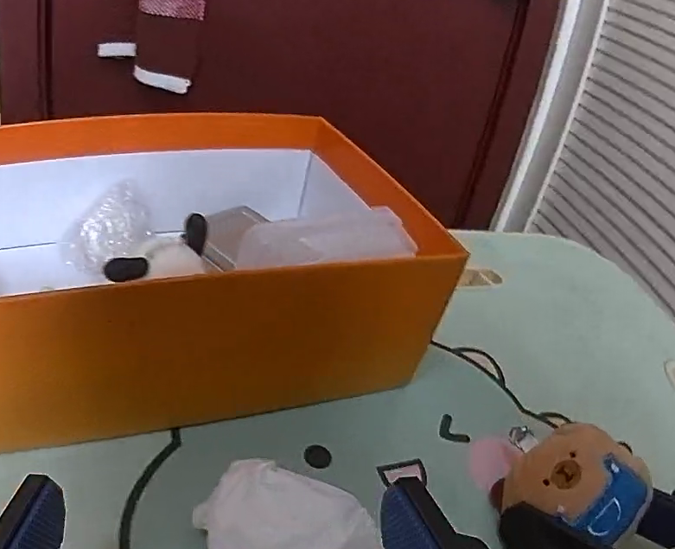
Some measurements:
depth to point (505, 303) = 0.292 metres
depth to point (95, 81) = 0.627 metres
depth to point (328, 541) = 0.119 metres
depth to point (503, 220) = 0.942 metres
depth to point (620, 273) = 0.375 metres
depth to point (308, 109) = 0.753 metres
